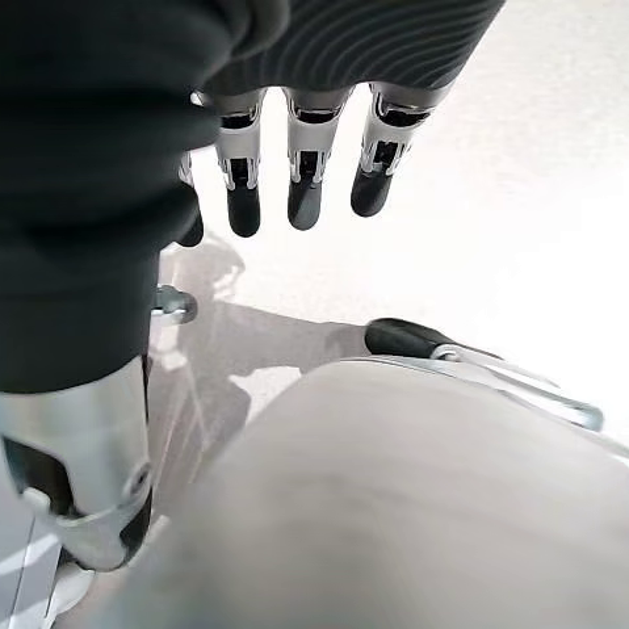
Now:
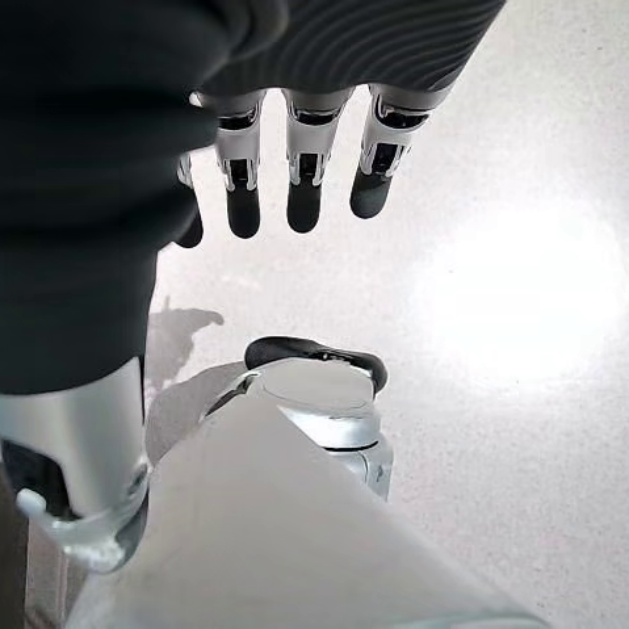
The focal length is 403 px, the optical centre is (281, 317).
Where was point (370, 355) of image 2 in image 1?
[492, 353]
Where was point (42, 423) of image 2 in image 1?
on the gripper
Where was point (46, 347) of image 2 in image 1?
on the gripper
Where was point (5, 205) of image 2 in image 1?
on the gripper
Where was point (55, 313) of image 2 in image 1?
on the gripper
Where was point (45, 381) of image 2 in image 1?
on the gripper
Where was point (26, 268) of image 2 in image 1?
on the gripper
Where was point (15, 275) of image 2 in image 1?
on the gripper
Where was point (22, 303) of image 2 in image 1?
on the gripper
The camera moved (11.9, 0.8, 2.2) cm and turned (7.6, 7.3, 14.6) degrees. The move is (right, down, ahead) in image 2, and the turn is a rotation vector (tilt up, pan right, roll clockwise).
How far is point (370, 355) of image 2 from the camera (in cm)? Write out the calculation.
Match in image 1: (492, 353)
Lens distortion: small
Without the rotation = (492, 353) rotated by (-7.6, -7.3, -14.6) degrees = (441, 358)
Shift in x = 441 - 370 = 71 px
Pixels from centre = 441 - 281 = 160 px
Depth = (focal length * move right - pixels from centre * move ahead) / shift = (403 * 11.9 - 160 * 2.2) / 71 = (4795.7 - 352) / 71 = 4443.7 / 71 = 62.6 cm
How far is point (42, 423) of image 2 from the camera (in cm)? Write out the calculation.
Match in image 1: it moves with the camera, so can't triangulate
Estimated depth ≈ 6.2 cm
